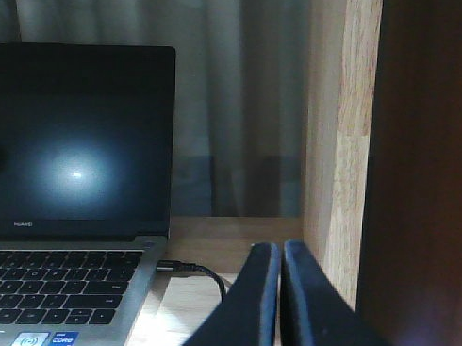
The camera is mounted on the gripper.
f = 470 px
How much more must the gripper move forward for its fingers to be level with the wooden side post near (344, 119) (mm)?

138

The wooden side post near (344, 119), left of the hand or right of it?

right

